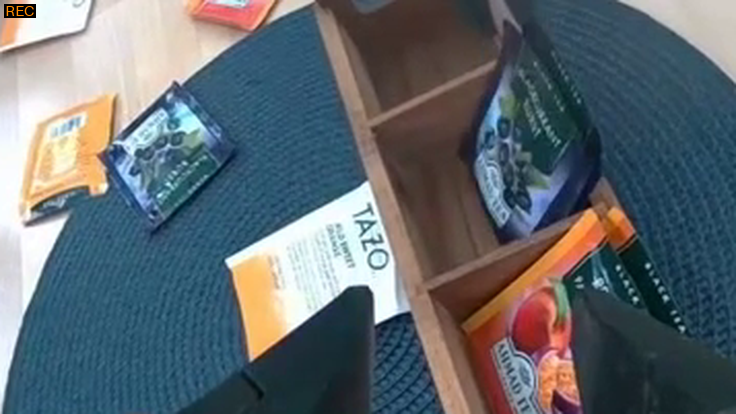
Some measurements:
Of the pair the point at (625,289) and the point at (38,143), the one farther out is the point at (38,143).
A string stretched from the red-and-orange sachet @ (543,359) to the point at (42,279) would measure 29.6 cm.
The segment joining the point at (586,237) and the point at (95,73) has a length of 36.2 cm.
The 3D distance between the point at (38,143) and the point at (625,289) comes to 38.8 cm.
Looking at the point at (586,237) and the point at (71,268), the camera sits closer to the point at (586,237).
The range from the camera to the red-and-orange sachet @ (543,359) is 22.1 cm.
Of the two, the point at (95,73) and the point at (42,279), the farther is the point at (95,73).
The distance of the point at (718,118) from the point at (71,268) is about 33.9 cm.
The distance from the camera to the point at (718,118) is 26.6 cm.
